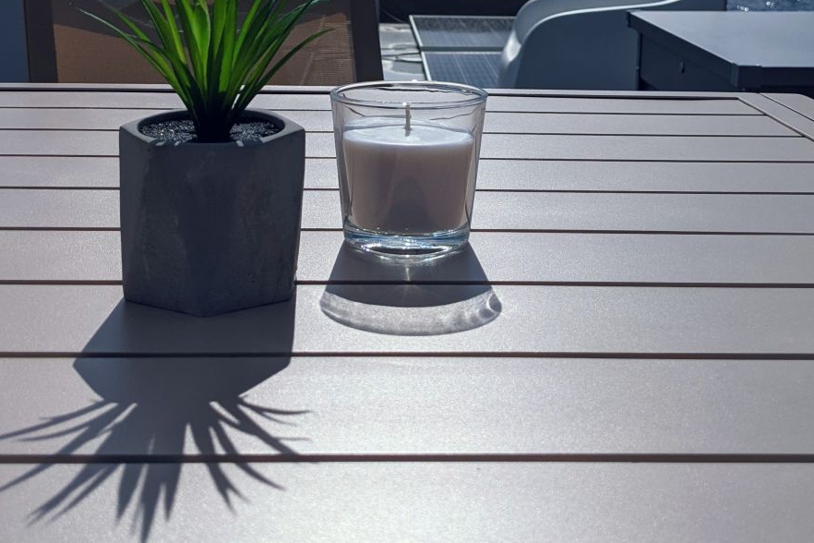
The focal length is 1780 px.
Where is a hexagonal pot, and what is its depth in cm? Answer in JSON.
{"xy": [209, 216], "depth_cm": 84.3}
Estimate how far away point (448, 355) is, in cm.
81.8
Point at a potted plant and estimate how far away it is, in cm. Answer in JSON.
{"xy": [210, 150], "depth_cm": 83.9}
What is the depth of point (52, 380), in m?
0.792
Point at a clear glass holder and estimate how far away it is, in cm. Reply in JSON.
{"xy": [407, 164], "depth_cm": 90.7}
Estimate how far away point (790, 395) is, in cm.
79.0
